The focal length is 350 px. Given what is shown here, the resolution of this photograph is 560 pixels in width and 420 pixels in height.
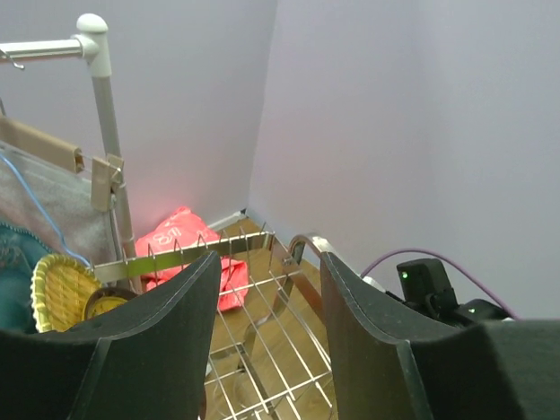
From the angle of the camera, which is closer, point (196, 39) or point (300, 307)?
point (196, 39)

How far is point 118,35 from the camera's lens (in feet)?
2.032

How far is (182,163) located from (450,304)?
0.665 metres

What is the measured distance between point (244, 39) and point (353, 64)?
10.35 inches

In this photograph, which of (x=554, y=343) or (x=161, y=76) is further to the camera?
(x=161, y=76)

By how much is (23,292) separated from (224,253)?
235mm

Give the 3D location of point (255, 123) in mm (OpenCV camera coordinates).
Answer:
(-70, -247, 1010)

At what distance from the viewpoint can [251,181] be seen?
113.4cm

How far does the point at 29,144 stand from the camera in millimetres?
365

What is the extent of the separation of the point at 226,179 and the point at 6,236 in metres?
0.789

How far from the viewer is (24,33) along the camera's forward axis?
520 mm

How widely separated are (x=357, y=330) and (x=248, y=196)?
1096 mm

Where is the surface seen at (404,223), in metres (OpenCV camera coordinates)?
(0.298, 0.031, 0.836)

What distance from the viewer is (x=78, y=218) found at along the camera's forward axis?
38.6 centimetres

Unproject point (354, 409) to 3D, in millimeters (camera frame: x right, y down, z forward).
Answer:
(17, 46, 80)

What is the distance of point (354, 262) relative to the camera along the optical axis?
975mm

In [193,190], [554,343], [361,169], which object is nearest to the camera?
[554,343]

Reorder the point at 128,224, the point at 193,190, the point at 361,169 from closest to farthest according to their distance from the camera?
the point at 128,224 < the point at 361,169 < the point at 193,190

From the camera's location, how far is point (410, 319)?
77 mm

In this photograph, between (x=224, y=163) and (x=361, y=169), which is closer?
(x=361, y=169)

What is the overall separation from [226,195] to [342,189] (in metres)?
0.359

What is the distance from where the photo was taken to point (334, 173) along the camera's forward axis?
3.013 ft

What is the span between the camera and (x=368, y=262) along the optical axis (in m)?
0.946
